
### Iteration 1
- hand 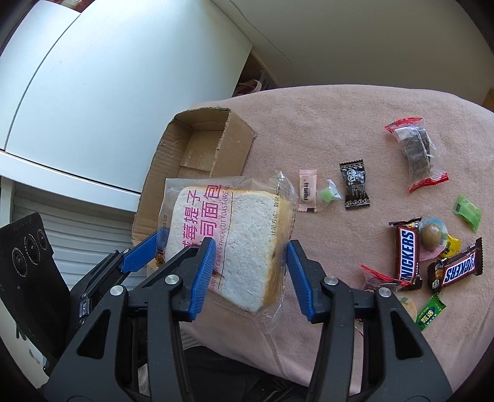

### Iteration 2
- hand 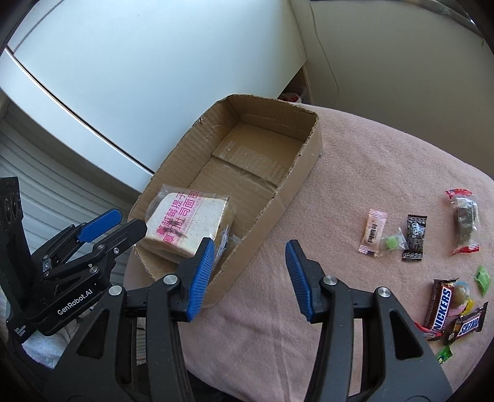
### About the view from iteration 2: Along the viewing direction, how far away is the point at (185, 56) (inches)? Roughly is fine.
10 inches.

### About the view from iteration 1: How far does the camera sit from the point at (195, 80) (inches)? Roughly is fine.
17 inches.

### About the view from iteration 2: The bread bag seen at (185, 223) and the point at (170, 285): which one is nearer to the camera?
The point at (170, 285).

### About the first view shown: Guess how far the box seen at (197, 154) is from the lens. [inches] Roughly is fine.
13 inches.

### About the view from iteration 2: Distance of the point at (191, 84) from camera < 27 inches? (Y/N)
Y.

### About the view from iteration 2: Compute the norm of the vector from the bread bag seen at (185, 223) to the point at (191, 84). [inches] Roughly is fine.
10 inches.

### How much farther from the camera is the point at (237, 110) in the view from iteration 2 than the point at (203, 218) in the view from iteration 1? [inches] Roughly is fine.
7 inches.

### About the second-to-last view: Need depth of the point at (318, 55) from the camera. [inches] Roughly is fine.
19 inches.

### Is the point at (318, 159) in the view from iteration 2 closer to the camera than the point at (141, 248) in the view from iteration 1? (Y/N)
N.

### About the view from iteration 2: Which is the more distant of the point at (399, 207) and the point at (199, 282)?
The point at (399, 207).

